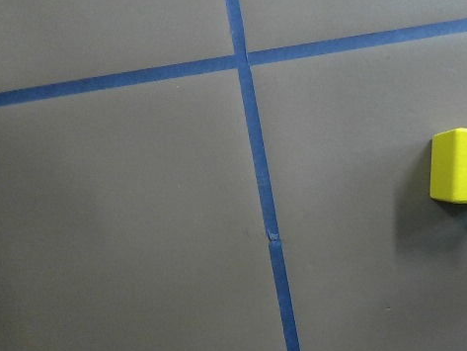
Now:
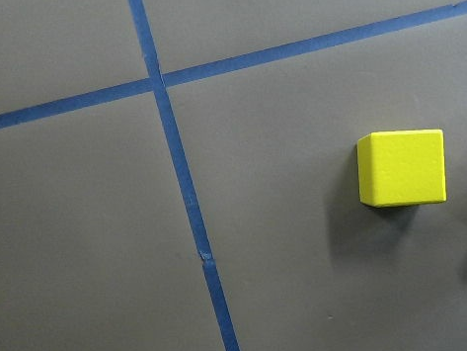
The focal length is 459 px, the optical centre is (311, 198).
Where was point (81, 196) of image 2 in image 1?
[158, 165]
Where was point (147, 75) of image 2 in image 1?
[233, 52]
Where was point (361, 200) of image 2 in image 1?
[432, 195]
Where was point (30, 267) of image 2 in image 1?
[102, 230]
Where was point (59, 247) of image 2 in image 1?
[132, 214]
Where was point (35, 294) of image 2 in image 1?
[105, 257]
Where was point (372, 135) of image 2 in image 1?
[457, 131]
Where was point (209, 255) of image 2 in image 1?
[276, 236]
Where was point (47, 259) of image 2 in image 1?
[120, 224]
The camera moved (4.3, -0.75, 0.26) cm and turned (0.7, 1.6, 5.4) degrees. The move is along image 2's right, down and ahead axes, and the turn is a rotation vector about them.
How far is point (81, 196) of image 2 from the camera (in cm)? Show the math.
In image 1: (158, 165)
Lens distortion: small
Corrected for the turn = (158, 165) rotated by (-0.7, -1.6, -5.4) degrees = (142, 186)
Disparity in x = 142 - 81 = 61 px
Pixels from centre = 142 - 311 = -169 px
Depth = (focal length × move right - pixels from centre × move ahead) / disparity = (459 × 4.3 - (-169) × 0.26) / 61 = (1973.7 - (-43.94)) / 61 = 2017.64 / 61 = 33.1 cm
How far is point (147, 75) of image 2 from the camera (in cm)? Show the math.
In image 1: (233, 52)
Lens distortion: small
Corrected for the turn = (233, 52) rotated by (-0.7, -1.6, -5.4) degrees = (207, 66)
Disparity in x = 207 - 147 = 60 px
Pixels from centre = 207 - 311 = -104 px
Depth = (focal length × move right - pixels from centre × move ahead) / disparity = (459 × 4.3 - (-104) × 0.26) / 60 = (1973.7 - (-27.04)) / 60 = 2000.74 / 60 = 33.3 cm
